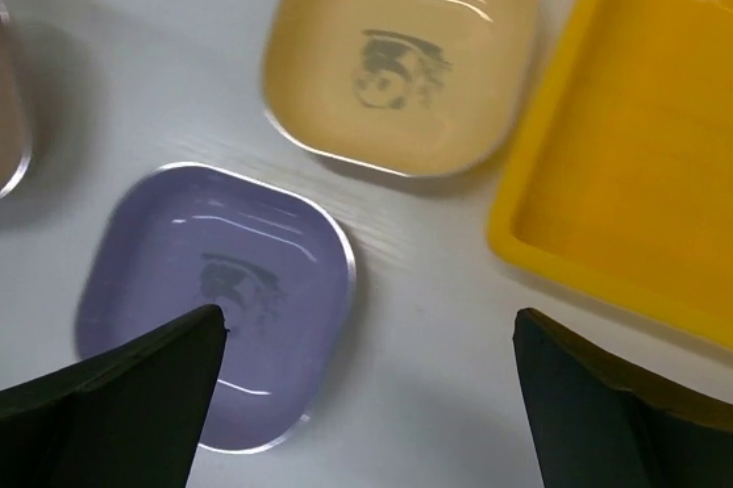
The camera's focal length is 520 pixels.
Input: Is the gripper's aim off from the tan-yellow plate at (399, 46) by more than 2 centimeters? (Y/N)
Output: Y.
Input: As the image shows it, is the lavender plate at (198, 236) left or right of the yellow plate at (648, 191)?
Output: Left.
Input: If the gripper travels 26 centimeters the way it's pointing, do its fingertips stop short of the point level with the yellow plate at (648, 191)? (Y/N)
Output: N.
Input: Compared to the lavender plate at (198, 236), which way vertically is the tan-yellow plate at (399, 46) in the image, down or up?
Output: Up.
